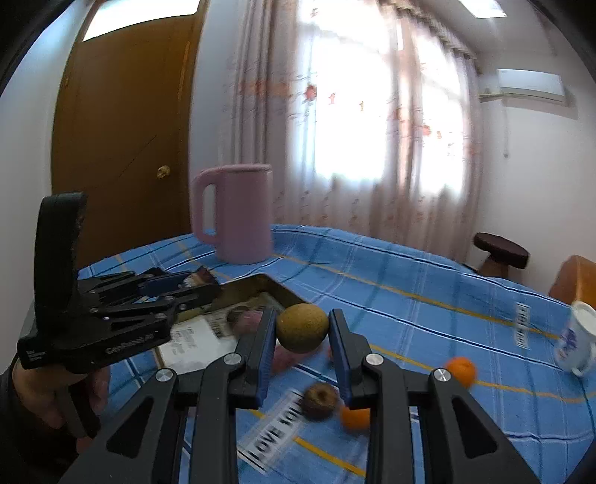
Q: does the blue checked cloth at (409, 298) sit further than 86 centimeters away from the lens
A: No
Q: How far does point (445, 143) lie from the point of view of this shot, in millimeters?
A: 1478
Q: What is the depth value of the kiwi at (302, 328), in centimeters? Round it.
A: 11
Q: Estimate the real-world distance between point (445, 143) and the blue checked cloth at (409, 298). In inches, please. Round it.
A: 72
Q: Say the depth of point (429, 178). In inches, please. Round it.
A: 60
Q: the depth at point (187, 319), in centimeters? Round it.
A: 30
